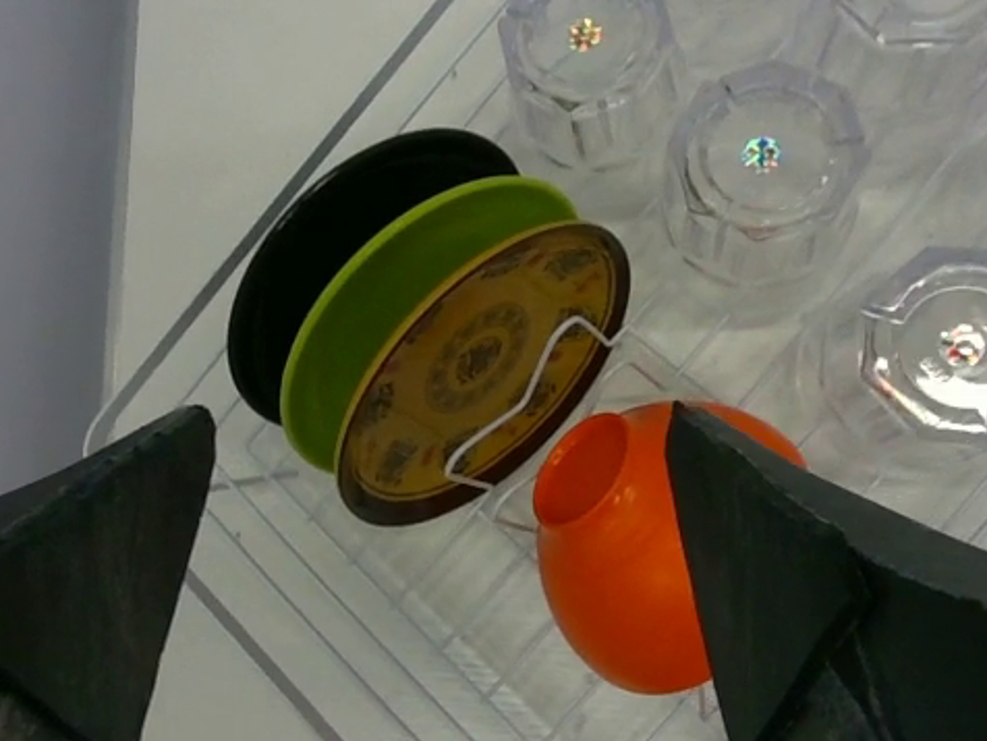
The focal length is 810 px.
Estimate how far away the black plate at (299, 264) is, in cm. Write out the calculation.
Physical size ≈ 12.7 cm
Edges: (231, 371), (460, 128)
Apparent size = √((460 - 231)² + (371 - 128)²) = 334 px
Depth = focal length · physical size / apparent size = 810 · 12.7 / 334 = 30.8 cm
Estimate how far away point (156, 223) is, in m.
0.470
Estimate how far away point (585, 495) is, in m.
0.278
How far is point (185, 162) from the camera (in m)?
0.471
